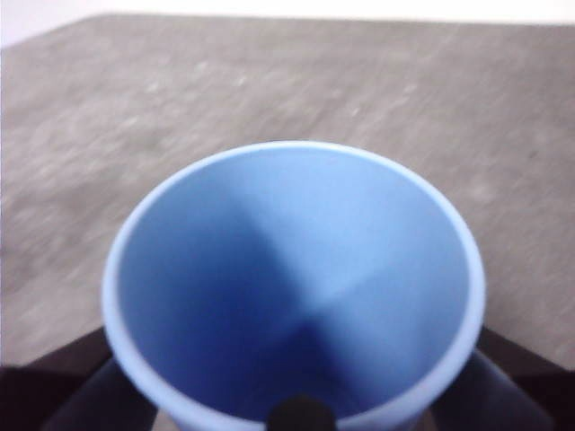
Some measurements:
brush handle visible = false
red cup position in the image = not found
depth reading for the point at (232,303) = 12 cm
